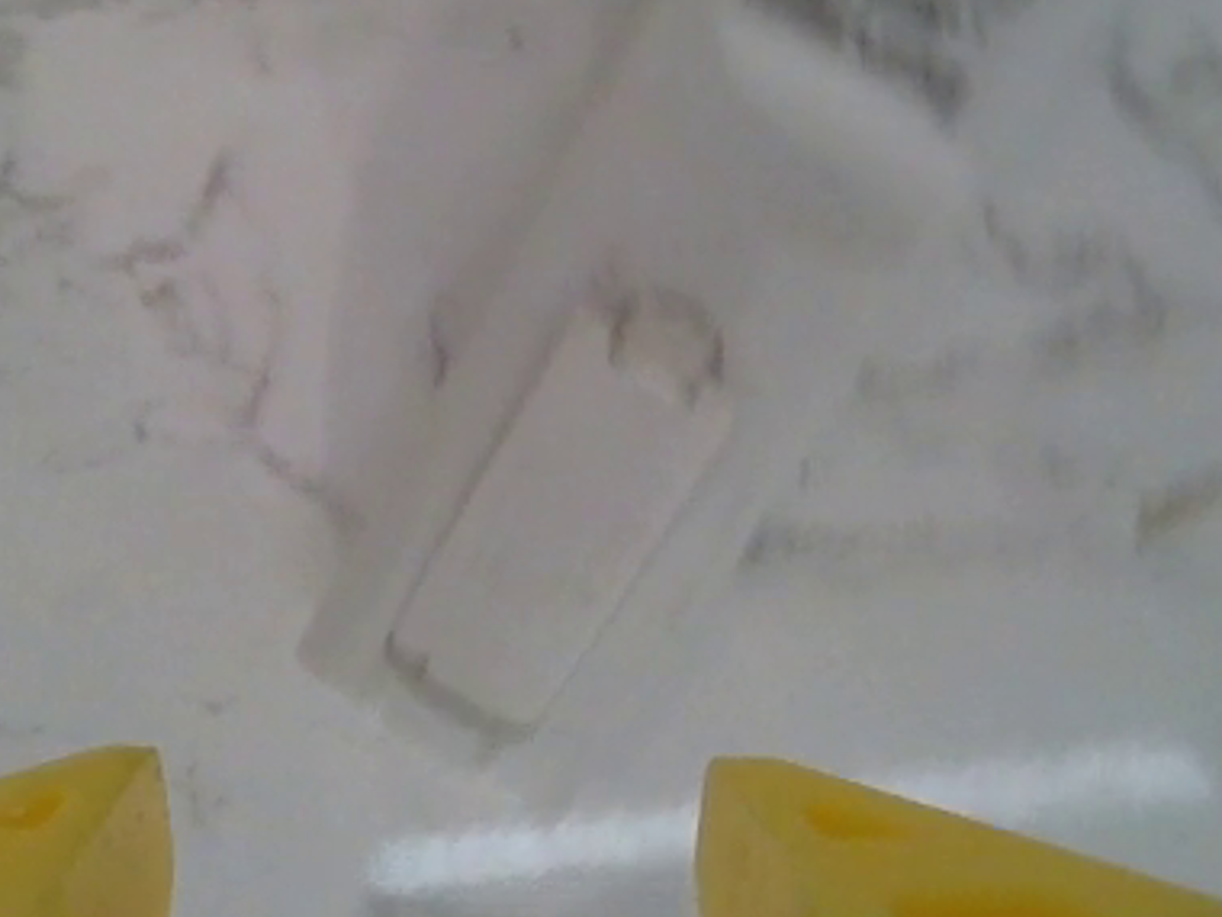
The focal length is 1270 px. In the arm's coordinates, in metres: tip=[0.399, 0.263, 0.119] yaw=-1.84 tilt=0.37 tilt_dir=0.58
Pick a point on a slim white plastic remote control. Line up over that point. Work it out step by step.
Slim white plastic remote control: at (686, 284)
Spot straight below the gripper: (608, 480)
Offset right in the picture ~ 0.009 m
Offset up in the picture ~ 0.026 m
Picture right, in the arm's axes = (cos(yaw), sin(yaw)) = (cos(-1.84), sin(-1.84)) = (-0.266, -0.964)
Picture up, in the arm's axes = (-sin(yaw), cos(yaw)) = (0.964, -0.266)
Move = offset right * picture right + offset up * picture up = 0.009 * (-0.266, -0.964) + 0.026 * (0.964, -0.266) = (0.023, -0.016) m
Target = tip + move = (0.399, 0.263) + (0.023, -0.016) = (0.422, 0.247) m
Length of the move = sqrt(0.023**2 + (-0.016)**2) = 0.028 m
Lined up before moving (within 0.02 m)? 0.028 >= 0.02, so no
